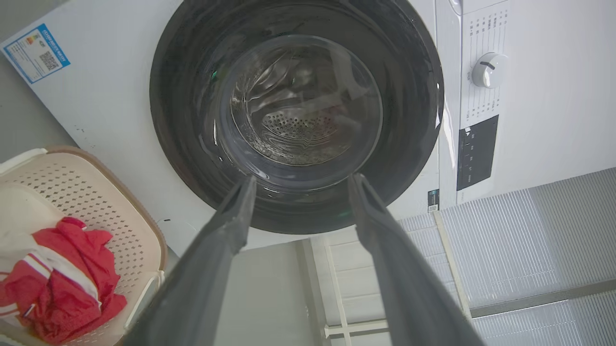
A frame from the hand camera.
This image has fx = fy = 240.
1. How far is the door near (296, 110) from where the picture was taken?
47.1 centimetres or so.
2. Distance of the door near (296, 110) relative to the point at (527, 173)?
Around 54.5 centimetres, point to point.
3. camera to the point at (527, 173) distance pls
It's about 52.3 centimetres away.
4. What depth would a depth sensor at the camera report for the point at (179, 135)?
I'd say 41.8 centimetres.
